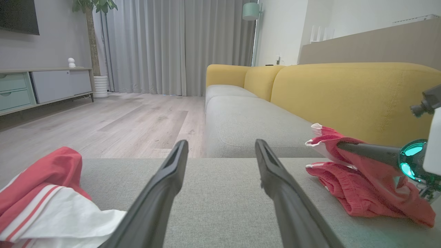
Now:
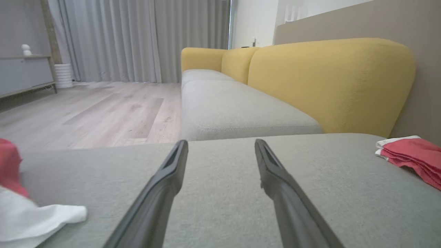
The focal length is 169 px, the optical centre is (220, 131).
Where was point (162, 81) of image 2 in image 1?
[187, 94]
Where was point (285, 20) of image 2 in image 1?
[310, 40]
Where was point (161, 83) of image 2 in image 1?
[185, 96]
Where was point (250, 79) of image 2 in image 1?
[274, 96]
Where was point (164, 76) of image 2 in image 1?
[189, 90]
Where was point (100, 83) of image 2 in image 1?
[131, 94]
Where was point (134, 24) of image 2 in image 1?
[165, 42]
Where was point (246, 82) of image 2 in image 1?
[269, 99]
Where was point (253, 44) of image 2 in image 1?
[277, 62]
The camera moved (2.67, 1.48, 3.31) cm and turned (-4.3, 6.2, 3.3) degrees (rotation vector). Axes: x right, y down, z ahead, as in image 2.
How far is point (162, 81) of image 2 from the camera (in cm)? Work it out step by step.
In image 1: (187, 94)
Lens distortion: small
With the camera's turn undone = (187, 94) rotated by (4.3, -6.2, -3.3) degrees = (164, 82)
Disparity in x = 164 - 162 = 2 px, too small to triangulate
Depth by eye ~ 340.4 cm
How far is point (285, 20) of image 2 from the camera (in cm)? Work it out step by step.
In image 1: (310, 40)
Lens distortion: small
With the camera's turn undone = (310, 40) rotated by (4.3, -6.2, -3.3) degrees = (286, 23)
Disparity in y = 23 - 20 = 3 px, too small to triangulate
Depth by eye ~ 163.3 cm
